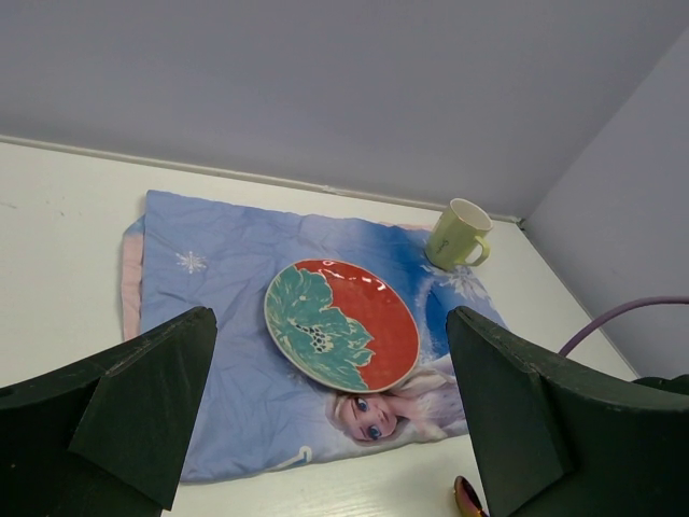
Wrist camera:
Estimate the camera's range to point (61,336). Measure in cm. Point (61,336) sits 41.8 centimeters from the camera.
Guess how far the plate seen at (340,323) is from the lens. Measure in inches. The camera is separated from the plate seen at (340,323) by 22.2 inches.
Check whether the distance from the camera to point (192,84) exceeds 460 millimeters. Yes
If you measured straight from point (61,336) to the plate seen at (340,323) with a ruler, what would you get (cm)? A string stretched from point (61,336) to the plate seen at (340,323) would measure 31.3 centimeters.
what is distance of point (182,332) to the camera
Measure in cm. The distance from the camera to point (182,332) is 12.0 centimeters.
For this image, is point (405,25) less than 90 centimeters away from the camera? Yes
